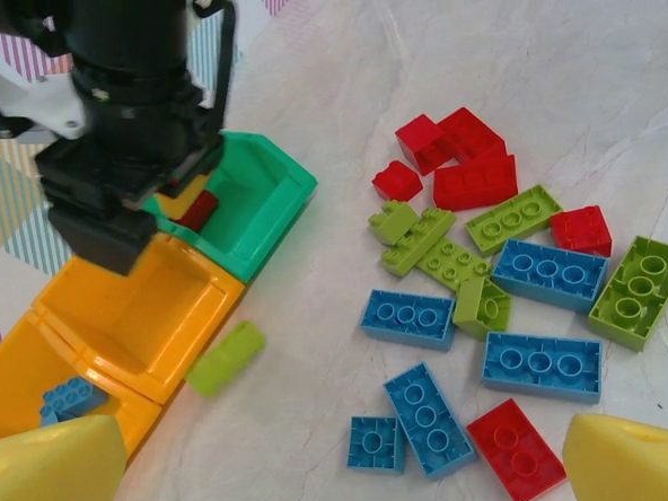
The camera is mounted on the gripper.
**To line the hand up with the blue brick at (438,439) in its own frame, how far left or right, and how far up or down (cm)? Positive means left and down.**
-5.9, 13.5

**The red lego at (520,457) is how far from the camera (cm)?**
23.9

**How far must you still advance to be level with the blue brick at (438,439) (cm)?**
12.7

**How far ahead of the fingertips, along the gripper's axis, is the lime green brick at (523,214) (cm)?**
24.8

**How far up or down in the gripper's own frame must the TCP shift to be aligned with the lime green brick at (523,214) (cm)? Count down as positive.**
3.4

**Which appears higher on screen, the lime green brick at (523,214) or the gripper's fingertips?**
the lime green brick at (523,214)

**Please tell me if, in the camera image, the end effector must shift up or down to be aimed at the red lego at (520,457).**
down

